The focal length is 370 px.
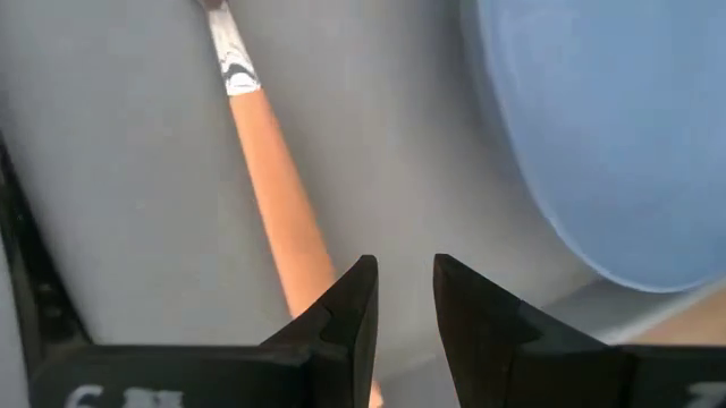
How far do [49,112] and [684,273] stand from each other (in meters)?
0.22

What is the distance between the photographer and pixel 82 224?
3.16 inches

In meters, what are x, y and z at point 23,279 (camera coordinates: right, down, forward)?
(-0.073, 0.015, 0.078)

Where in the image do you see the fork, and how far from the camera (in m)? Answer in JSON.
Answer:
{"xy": [272, 186], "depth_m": 0.093}

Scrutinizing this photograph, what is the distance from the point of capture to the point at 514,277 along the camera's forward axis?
13.4 centimetres

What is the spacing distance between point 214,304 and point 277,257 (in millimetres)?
20

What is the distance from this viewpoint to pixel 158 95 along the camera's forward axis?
81mm

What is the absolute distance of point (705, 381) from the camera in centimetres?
3.5

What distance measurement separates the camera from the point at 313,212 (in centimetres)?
9.9

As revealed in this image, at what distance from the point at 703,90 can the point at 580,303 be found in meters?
0.10

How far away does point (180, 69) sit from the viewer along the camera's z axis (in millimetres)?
82

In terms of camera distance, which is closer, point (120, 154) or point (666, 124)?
point (120, 154)

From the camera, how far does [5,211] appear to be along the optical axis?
74 mm

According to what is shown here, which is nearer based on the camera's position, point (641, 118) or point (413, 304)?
point (413, 304)

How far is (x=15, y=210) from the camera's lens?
0.07 m

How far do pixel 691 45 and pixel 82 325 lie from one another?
227 millimetres

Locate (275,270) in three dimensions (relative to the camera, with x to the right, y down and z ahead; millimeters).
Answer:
(-25, 17, 100)

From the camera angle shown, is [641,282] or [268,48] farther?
[641,282]
